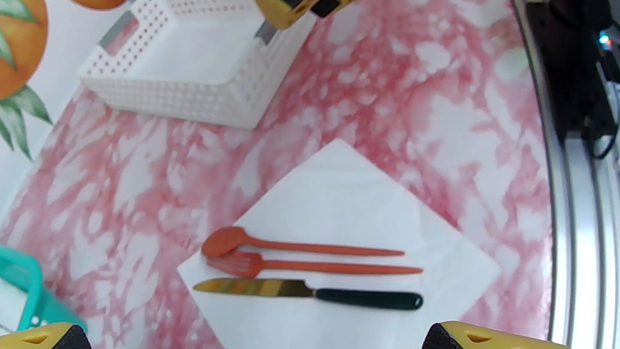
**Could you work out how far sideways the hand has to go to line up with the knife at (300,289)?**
right: 48 mm

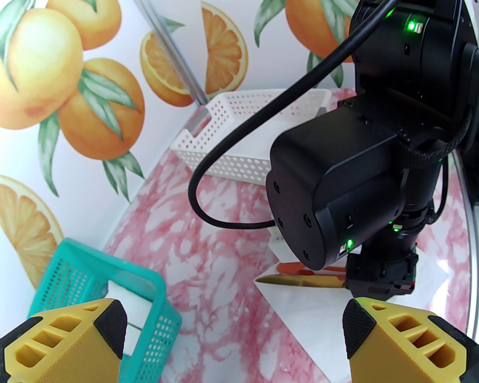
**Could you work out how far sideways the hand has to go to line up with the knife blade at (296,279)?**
right: 96 mm

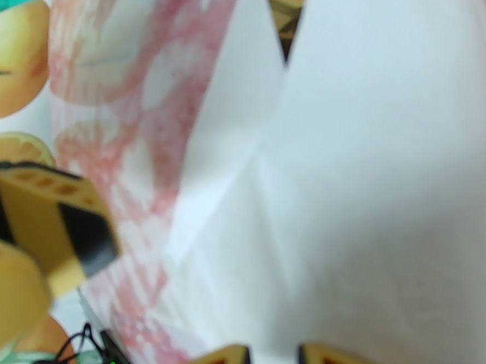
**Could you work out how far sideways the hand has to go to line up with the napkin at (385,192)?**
right: 21 mm

